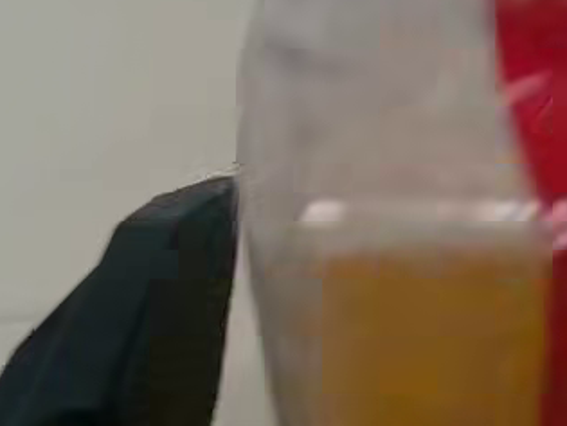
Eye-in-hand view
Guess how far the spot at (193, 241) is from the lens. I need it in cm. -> roughly 7.8 cm
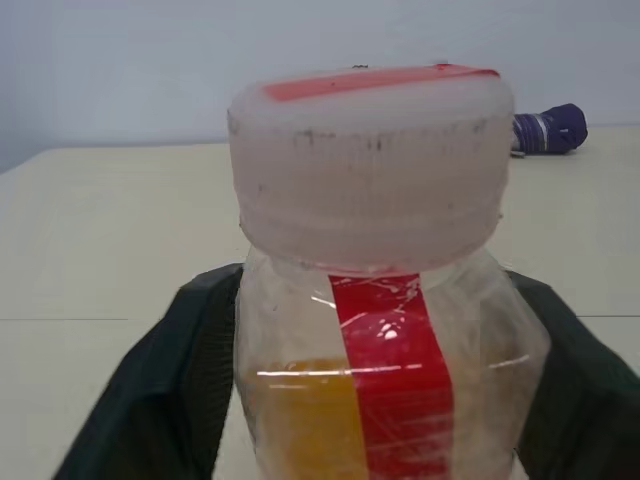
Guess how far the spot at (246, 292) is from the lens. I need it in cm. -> roughly 7.8 cm
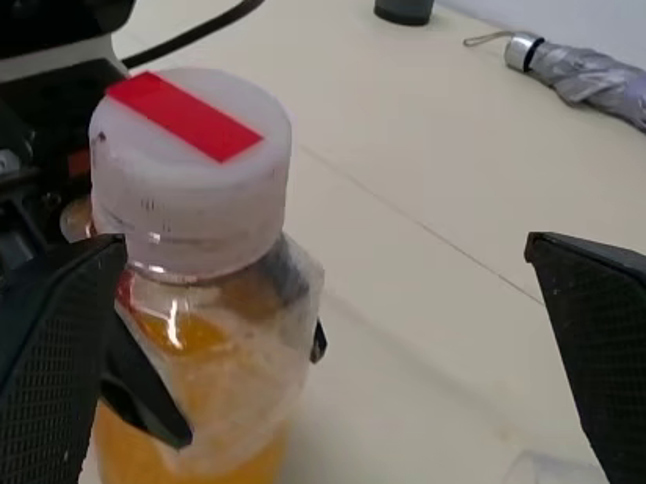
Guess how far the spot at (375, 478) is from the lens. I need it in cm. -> roughly 25.7 cm
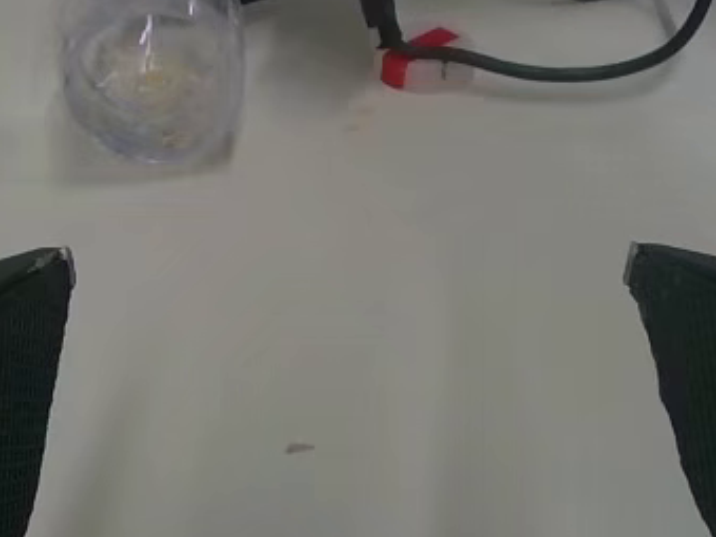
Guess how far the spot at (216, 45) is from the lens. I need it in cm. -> roughly 27.1 cm
